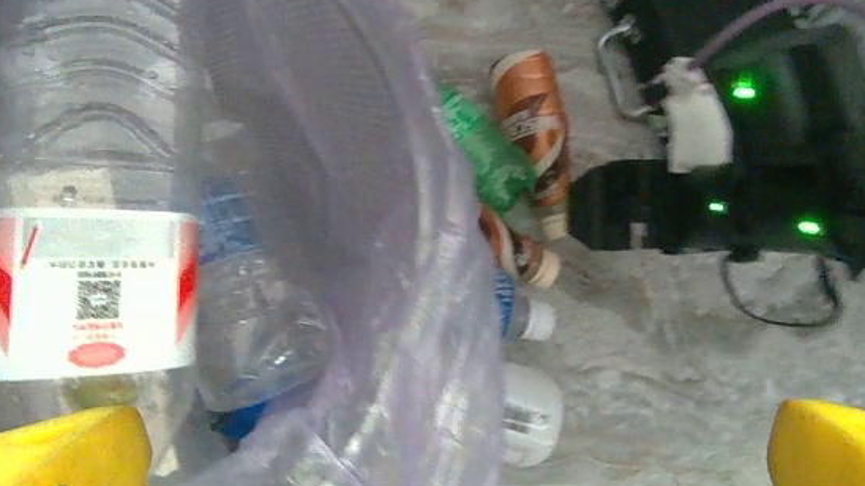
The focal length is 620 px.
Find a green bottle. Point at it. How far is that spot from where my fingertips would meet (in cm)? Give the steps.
Where the fingertips would meet: at (455, 439), depth ≈ 9.3 cm
Green bottle: at (504, 169), depth ≈ 49.2 cm
Forward = object depth - fingertip depth = 49.2 - 9.3 = 39.9 cm
Right of the fingertips ≈ 4.4 cm
Down from the fingertips ≈ -6.4 cm
Distance = √(forward² + right² + down²) = √(39.9² + 4.4² + (-6.4)²) = 40.6 cm
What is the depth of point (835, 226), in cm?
32.3
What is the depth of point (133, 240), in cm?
18.3
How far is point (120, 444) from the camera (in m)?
0.087
